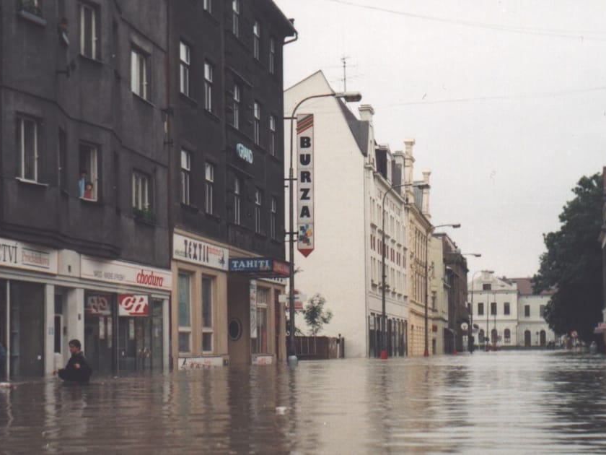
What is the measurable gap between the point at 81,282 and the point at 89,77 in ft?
16.3

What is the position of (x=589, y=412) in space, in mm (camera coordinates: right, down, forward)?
(3123, 2007, 13233)

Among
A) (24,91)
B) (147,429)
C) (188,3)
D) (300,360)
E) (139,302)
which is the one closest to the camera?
(147,429)

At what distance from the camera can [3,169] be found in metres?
24.8

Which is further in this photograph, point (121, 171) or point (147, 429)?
point (121, 171)

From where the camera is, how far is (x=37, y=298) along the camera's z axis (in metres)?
27.5

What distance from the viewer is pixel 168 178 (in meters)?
35.8

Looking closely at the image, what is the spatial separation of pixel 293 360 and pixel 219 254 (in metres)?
4.39

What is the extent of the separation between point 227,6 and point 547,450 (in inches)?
1389

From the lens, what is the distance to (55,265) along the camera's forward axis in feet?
91.3

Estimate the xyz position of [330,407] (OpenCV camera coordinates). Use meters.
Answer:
(0.31, 2.10, 14.16)

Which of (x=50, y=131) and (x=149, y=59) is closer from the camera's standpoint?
(x=50, y=131)

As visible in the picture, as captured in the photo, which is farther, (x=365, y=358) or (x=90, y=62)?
(x=365, y=358)

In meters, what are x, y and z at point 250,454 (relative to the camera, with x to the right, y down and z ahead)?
(-0.36, 1.55, 8.33)

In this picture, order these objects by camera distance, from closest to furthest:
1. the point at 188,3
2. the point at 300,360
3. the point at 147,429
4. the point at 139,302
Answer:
the point at 147,429
the point at 139,302
the point at 188,3
the point at 300,360

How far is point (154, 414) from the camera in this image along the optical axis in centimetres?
1265

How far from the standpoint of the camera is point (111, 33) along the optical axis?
30.3 meters

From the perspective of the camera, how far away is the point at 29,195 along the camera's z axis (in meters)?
25.9

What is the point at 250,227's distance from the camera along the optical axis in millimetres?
45506

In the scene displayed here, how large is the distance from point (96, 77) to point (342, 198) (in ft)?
155

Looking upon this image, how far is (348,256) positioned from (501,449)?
2625 inches

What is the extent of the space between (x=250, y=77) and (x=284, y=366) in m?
11.4

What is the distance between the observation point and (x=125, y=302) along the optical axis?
1217 inches
